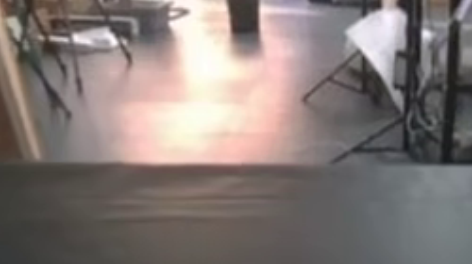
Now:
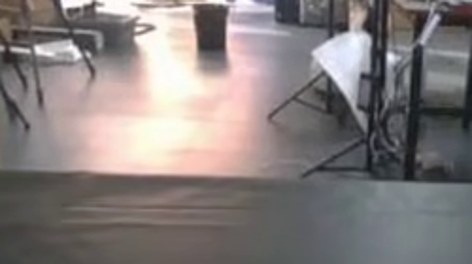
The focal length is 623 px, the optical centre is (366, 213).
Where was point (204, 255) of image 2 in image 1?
[244, 249]
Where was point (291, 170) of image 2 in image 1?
[327, 152]
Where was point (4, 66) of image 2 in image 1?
[45, 56]
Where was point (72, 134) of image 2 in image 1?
[111, 122]
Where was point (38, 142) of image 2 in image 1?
[79, 130]
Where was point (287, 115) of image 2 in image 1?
[322, 96]
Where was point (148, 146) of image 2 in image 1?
[185, 131]
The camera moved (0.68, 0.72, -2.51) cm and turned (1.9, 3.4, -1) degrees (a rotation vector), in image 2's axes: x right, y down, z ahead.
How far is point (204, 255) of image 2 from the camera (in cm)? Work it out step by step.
Match in image 1: (244, 249)
Lens distortion: small
Without the rotation = (244, 249) rotated by (-1.9, -3.4, 1) degrees = (204, 268)
Shift in y = 268 - 255 = 13 px
Pixels from centre = 268 - 213 = 55 px
Depth = (focal length × move down - pixels from centre × move ahead) / shift = (623 × 0.72 - 55 × (-2.51)) / 13 = (448.56 - (-138.05)) / 13 = 586.61 / 13 = 45.1 cm
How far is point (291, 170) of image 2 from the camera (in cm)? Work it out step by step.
Match in image 1: (327, 152)
Lens distortion: small
Without the rotation = (327, 152) rotated by (-1.9, -3.4, 1) degrees = (291, 172)
Shift in y = 172 - 170 = 2 px, too small to triangulate
Depth by eye ≈ 278.4 cm
